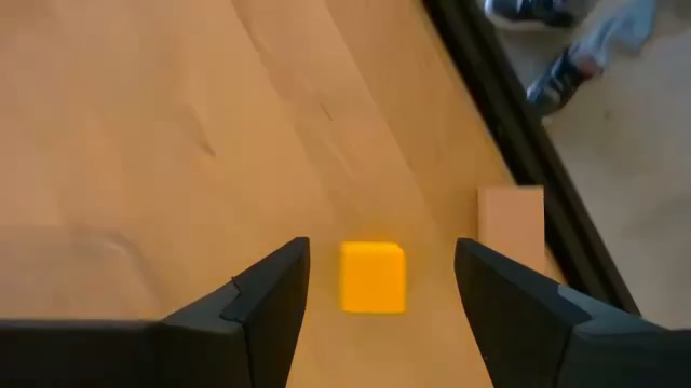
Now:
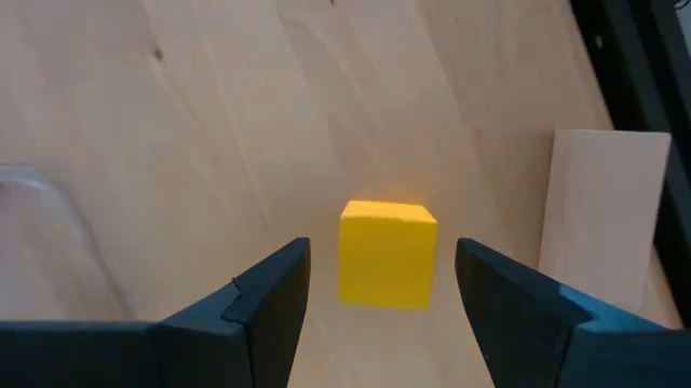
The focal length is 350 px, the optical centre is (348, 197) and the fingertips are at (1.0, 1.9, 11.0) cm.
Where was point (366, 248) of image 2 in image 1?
[356, 271]
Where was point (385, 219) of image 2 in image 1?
[369, 253]
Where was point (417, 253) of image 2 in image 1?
[393, 275]
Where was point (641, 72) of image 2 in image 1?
[526, 149]
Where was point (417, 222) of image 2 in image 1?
[389, 253]
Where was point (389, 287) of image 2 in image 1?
[373, 298]
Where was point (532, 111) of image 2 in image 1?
[461, 176]
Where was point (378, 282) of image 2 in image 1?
[366, 295]
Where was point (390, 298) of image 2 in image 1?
[375, 306]
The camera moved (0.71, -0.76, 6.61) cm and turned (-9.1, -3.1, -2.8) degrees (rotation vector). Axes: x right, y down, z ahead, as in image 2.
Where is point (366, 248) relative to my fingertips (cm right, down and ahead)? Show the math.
Same point in image 1: (356, 271)
Lens distortion: small
Without the rotation = (356, 271) rotated by (9.1, 3.1, 2.8) degrees = (372, 215)
Parallax in y = 215 - 248 = -33 px
Pixels from centre = 215 - 197 = 18 px
Depth = (focal length * move down - pixels from centre * move ahead) / parallax = (350 * (-0.76) - 18 * 6.61) / (-33) = (-266 - 118.98) / (-33) = -384.98 / (-33) = 11.7 cm
Right of the camera = (x - centre x) * depth / focal length = (366 - 348) * 11.7 / 350 = 0.6 cm
Down from the camera = (y - centre y) * depth / focal length = (248 - 197) * 11.7 / 350 = 1.7 cm
Offset = (right, down, depth) - fingertips = (0.6, 1.7, 11.7) - (1.0, 1.9, 11.0) = (-0.4, -0.2, 0.7) cm
Would the fingertips close on that exact spot? maybe
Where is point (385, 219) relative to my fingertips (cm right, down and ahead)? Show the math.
Same point in image 1: (369, 253)
Lens distortion: small
Without the rotation = (369, 253) rotated by (9.1, 3.1, 2.8) degrees = (386, 198)
Parallax in y = 198 - 219 = -21 px
Pixels from centre = 198 - 197 = 1 px
Depth = (focal length * move down - pixels from centre * move ahead) / parallax = (350 * (-0.76) - 1 * 6.61) / (-21) = (-266 - 6.61) / (-21) = -272.61 / (-21) = 13.0 cm
Right of the camera = (x - centre x) * depth / focal length = (385 - 348) * 13.0 / 350 = 1.4 cm
Down from the camera = (y - centre y) * depth / focal length = (219 - 197) * 13.0 / 350 = 0.8 cm
Offset = (right, down, depth) - fingertips = (1.4, 0.8, 13.0) - (1.0, 1.9, 11.0) = (0.4, -1.1, 2.0) cm
Would the fingertips close on that exact spot? no
